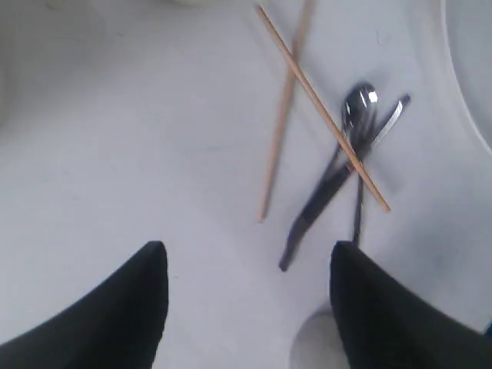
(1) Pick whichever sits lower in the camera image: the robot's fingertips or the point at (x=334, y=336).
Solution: The point at (x=334, y=336)
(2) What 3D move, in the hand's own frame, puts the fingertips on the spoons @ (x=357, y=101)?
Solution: Right: 11.0 cm; up: 0.1 cm; forward: 27.2 cm
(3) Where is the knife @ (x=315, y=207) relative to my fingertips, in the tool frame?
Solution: Right: 6.4 cm; down: 8.6 cm; forward: 21.5 cm
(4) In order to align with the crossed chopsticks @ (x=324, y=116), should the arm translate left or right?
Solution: Right
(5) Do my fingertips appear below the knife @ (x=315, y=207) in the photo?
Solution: Yes
